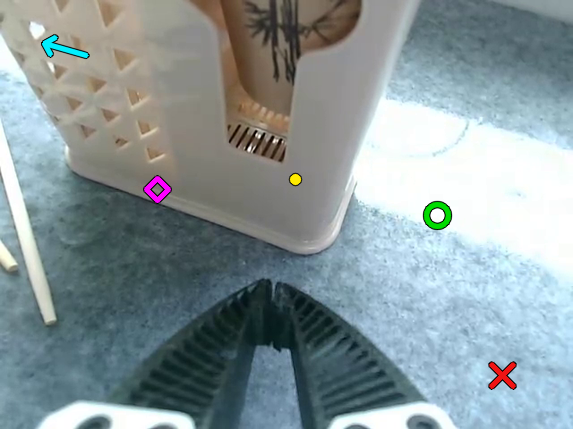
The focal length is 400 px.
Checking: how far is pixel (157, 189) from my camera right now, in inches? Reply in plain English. The picture puts pixel (157, 189) at a depth of 7.5 in.
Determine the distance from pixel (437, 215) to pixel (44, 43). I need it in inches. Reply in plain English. The distance from pixel (437, 215) to pixel (44, 43) is 7.2 in.
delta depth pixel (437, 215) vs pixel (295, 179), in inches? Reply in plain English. Compared with pixel (295, 179), pixel (437, 215) is farther from the lens by 2.4 in.
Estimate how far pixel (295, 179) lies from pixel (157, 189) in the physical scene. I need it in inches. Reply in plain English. The Euclidean distance from pixel (157, 189) to pixel (295, 179) measures 3.0 in.
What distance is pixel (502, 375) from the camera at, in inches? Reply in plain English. From where the picture was taken, pixel (502, 375) is about 6.6 in away.
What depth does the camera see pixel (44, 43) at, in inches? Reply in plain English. In this image, the depth of pixel (44, 43) is roughly 5.3 in.
